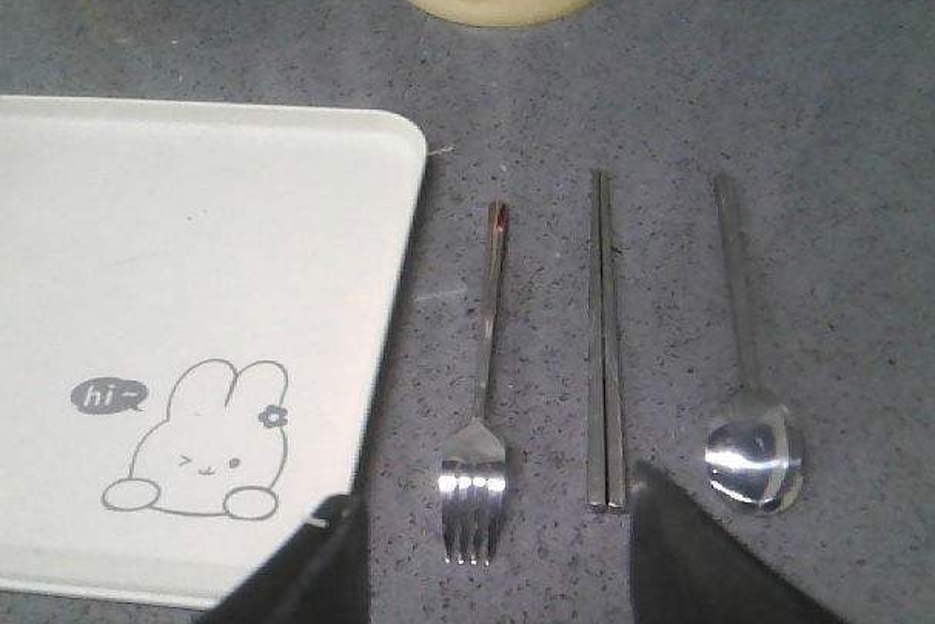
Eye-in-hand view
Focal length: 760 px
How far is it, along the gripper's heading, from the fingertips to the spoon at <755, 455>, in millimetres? 160
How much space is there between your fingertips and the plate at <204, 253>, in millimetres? 293
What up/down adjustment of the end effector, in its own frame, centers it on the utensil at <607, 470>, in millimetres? down: 79
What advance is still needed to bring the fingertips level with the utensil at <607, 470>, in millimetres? 156
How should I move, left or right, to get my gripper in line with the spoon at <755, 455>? right
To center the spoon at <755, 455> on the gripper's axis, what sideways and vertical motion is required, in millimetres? right: 98, down: 74
